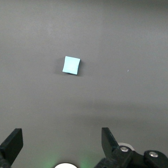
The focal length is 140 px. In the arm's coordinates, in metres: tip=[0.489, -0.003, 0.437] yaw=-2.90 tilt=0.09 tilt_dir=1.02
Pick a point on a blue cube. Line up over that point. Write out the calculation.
Blue cube: at (71, 65)
Where the gripper would land: (75, 84)
Gap right in the image ~ -0.011 m
Gap up in the image ~ 0.084 m
Image right, in the arm's axes = (cos(yaw), sin(yaw)) = (cos(-2.90), sin(-2.90)) = (-0.971, -0.239)
Image up, in the arm's axes = (-sin(yaw), cos(yaw)) = (0.239, -0.971)
Move = gap right * image right + gap up * image up = -0.011 * (-0.971, -0.239) + 0.084 * (0.239, -0.971) = (0.031, -0.079) m
Target = tip + move = (0.489, -0.003) + (0.031, -0.079) = (0.520, -0.082) m
Length of the move = sqrt(0.031**2 + (-0.079)**2) = 0.085 m
Lined up before moving (within 0.02 m)? 0.085 >= 0.02, so no
